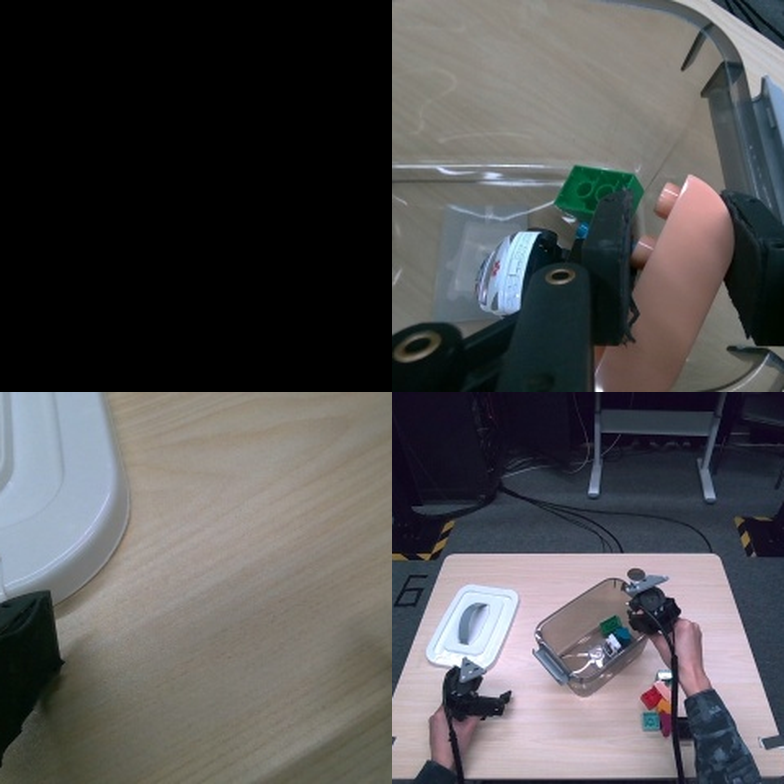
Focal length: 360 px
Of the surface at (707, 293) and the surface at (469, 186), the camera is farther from the surface at (469, 186).
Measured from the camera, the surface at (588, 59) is 30.6 cm away.
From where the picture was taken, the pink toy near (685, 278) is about 8.4 cm away.
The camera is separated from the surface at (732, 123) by 13.3 cm.
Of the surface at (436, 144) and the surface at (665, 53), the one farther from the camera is the surface at (436, 144).
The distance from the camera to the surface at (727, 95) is 13.8 cm.
